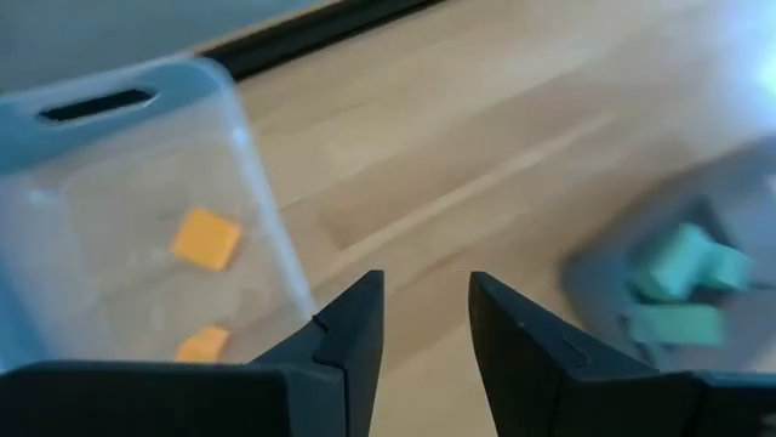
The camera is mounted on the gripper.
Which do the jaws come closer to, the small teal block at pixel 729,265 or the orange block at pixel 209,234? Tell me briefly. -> Should be the orange block.
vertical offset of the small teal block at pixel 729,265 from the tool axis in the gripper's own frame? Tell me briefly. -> You'd move 8.8 cm down.
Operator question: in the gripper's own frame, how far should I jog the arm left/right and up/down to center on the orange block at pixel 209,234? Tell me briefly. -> You'd move 12.8 cm left and 3.8 cm down.
